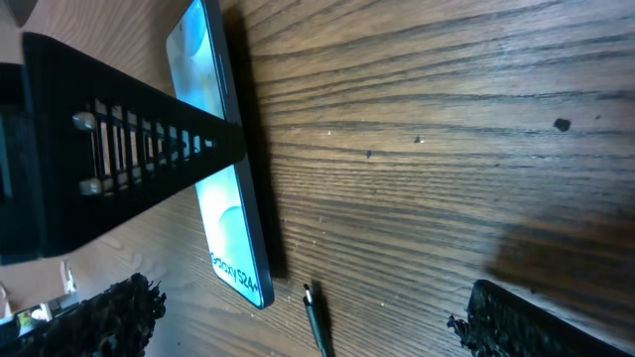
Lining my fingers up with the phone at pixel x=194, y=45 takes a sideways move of 2.4 in to the left.
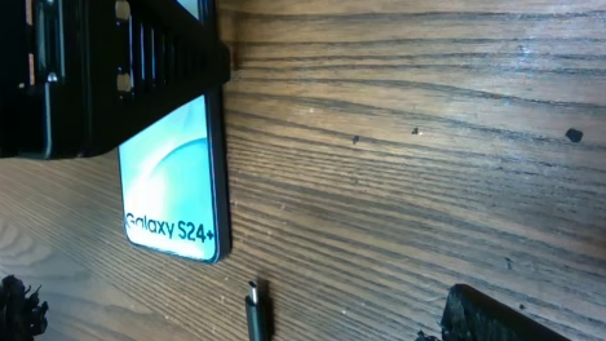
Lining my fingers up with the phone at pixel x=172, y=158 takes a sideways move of 1.3 in to the left.
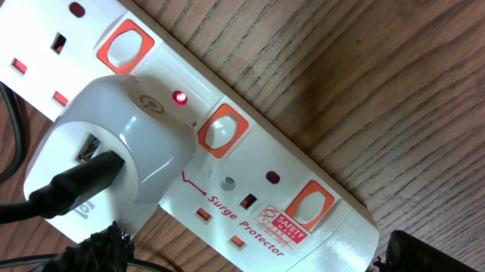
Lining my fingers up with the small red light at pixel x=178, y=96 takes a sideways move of 1.4 in to the left.
